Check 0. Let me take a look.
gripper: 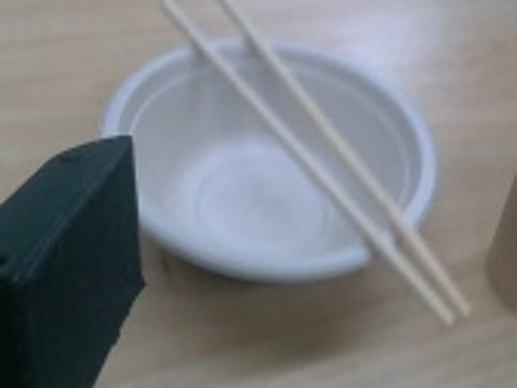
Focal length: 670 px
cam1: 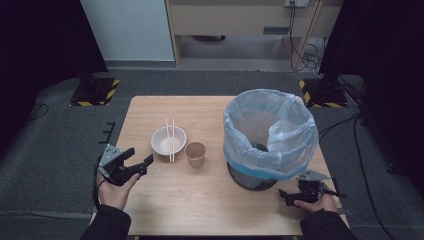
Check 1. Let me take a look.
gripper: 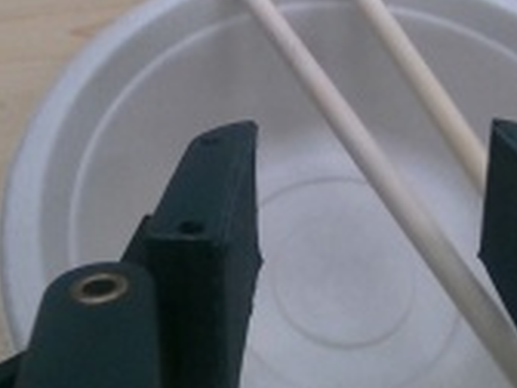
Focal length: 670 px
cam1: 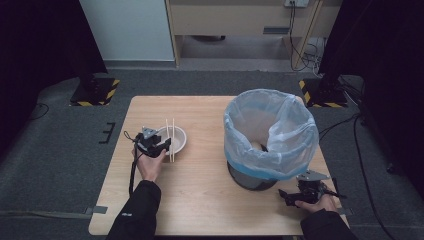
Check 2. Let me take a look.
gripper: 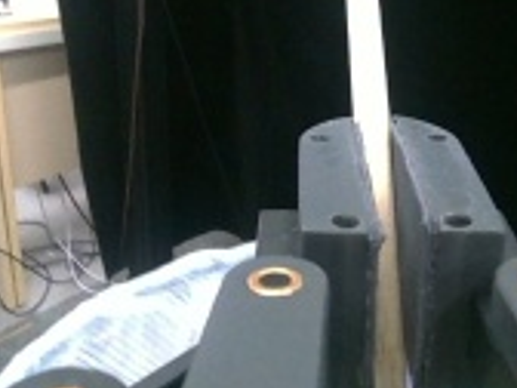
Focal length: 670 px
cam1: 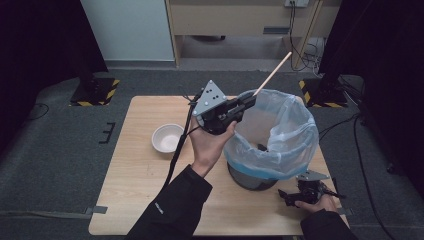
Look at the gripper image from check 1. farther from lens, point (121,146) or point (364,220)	Point (364,220)
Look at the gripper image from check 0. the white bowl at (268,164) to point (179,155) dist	4.3 centimeters
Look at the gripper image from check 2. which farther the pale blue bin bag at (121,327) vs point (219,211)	Point (219,211)
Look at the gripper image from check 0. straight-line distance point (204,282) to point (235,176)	5.6 centimeters
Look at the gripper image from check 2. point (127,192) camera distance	159.2 centimeters
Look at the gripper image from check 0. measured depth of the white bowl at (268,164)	31.9 centimeters
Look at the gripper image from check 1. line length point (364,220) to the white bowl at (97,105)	7.5 centimeters
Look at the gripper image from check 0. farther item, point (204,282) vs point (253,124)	Point (253,124)
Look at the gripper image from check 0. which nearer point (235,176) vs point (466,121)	Point (235,176)
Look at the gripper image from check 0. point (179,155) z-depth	30.7 centimeters
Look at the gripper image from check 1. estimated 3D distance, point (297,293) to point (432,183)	5.0 centimeters
